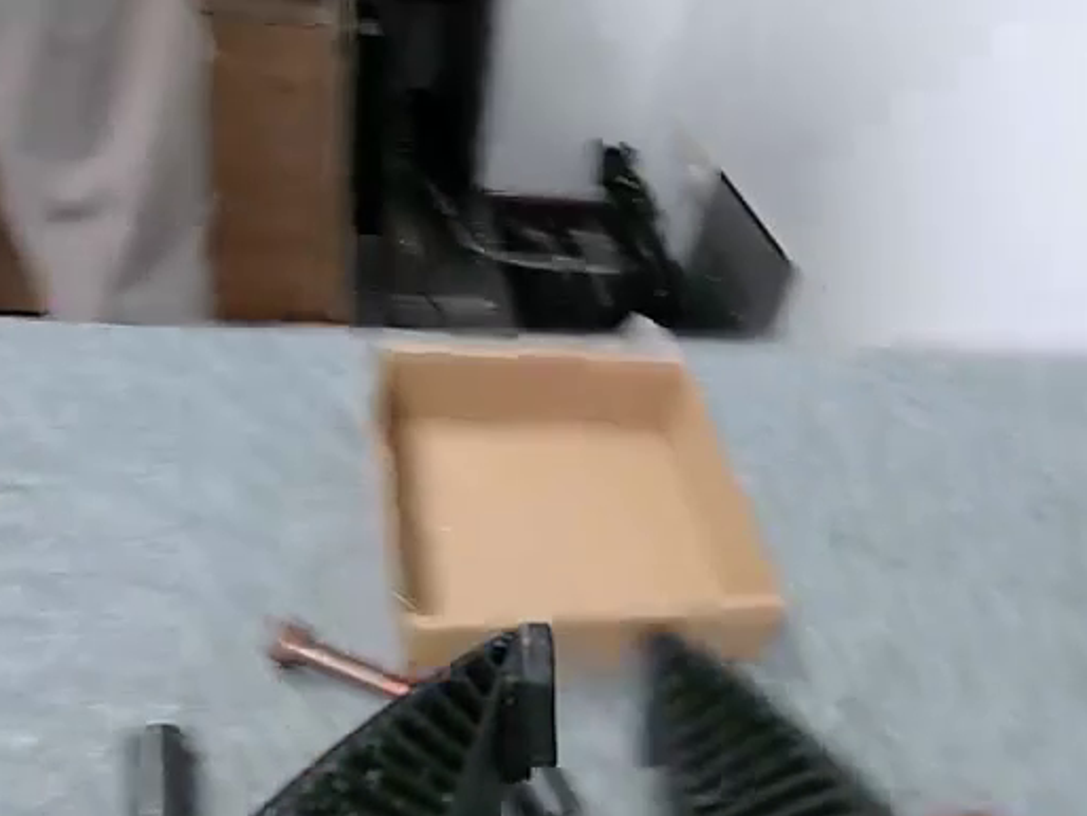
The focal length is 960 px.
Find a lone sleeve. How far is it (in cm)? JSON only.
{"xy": [157, 779], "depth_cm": 32.9}
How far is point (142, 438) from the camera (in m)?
0.449
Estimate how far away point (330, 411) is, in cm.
47.7
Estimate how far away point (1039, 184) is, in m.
0.787
